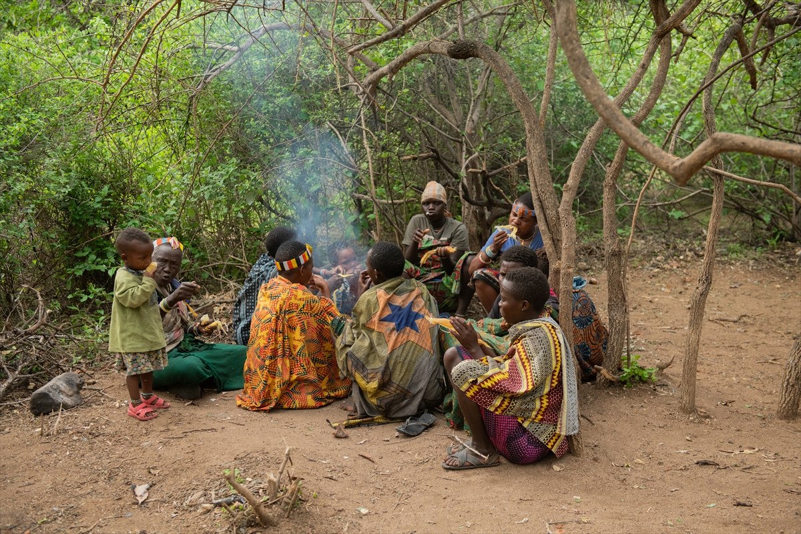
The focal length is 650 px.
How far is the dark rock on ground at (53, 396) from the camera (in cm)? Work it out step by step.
Edges: (30, 398), (83, 385)
True span ~ 35.8 cm
Span in the image = sqrt((83 - 30)**2 + (398 - 385)**2) = 55 px
Depth = focal length * true span / span in the image = 650 * 35.8 / 55 = 423.1 cm
